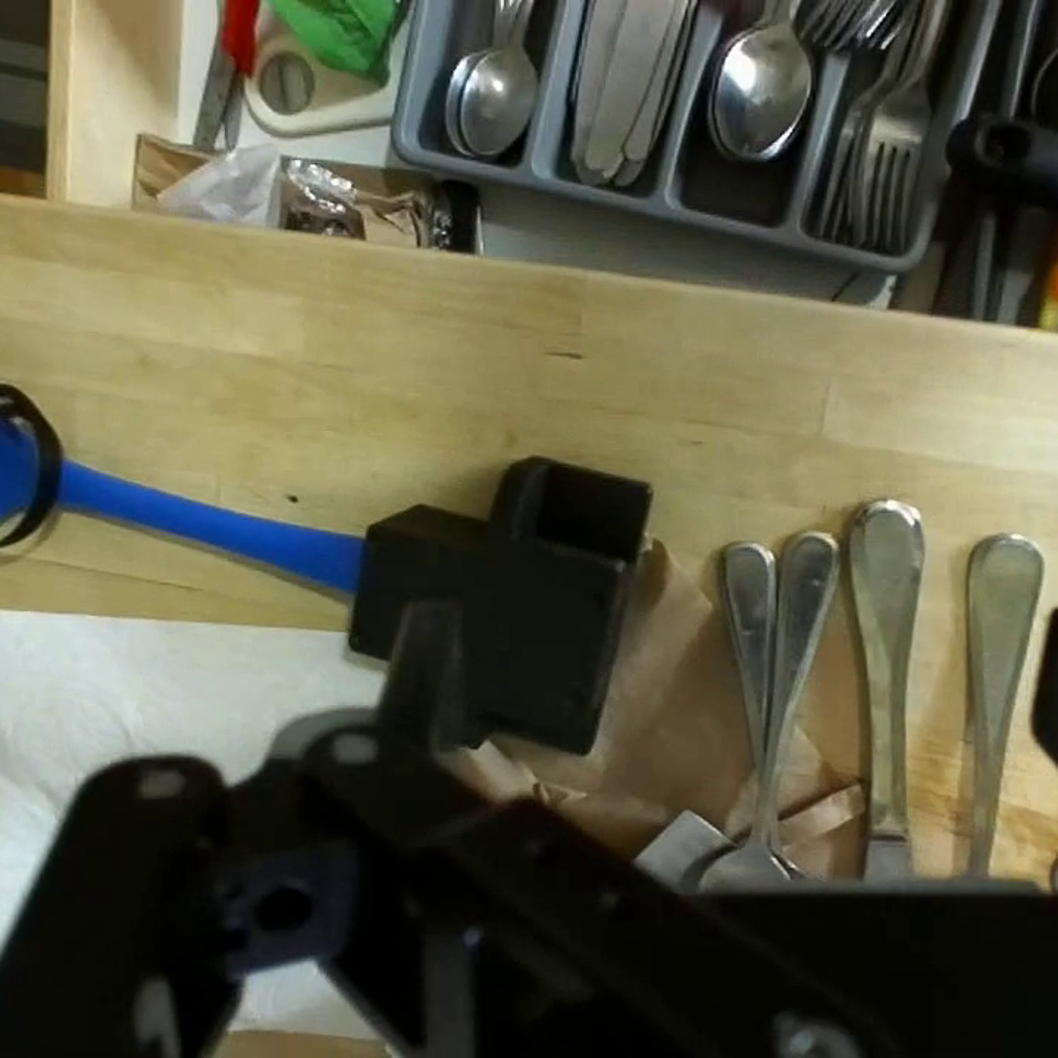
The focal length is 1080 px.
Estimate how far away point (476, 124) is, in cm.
51.6
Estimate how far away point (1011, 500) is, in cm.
35.9
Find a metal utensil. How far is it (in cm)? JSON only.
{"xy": [1007, 560], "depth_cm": 36.0}
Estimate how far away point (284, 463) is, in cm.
40.4
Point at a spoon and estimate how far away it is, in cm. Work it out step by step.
Pixel: (764, 68)
Edge pixels: (716, 70), (811, 89)
Span in the image = √((811 − 716)² + (89 − 70)²) = 97 px
Real span ≈ 4.3 cm
Distance from the camera = focal length × real span / span in the image = 1080 × 4.3 / 97 = 47.9 cm
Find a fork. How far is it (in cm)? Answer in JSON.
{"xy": [902, 115], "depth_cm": 48.8}
